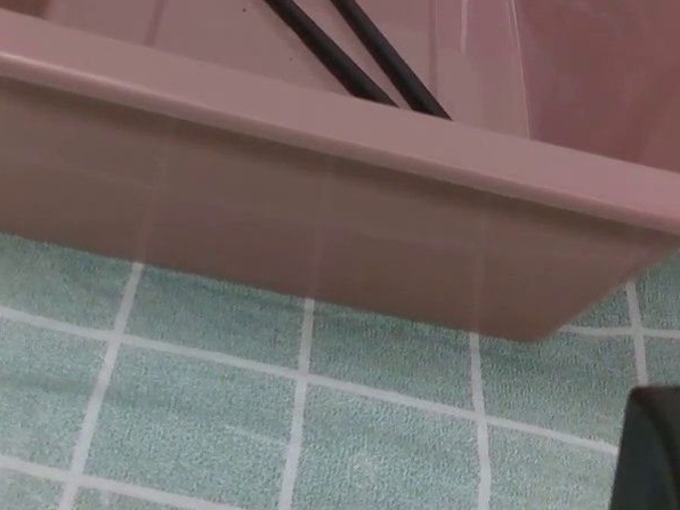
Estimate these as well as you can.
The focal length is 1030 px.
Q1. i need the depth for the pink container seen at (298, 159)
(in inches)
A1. about 8.3 inches

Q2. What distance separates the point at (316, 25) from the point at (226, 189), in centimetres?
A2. about 15.1 centimetres

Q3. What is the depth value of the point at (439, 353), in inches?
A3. about 11.0 inches

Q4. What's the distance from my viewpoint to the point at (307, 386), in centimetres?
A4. about 26.1 centimetres

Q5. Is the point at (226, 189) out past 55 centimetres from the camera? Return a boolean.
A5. false

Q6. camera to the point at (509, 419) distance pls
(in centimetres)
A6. about 27.2 centimetres

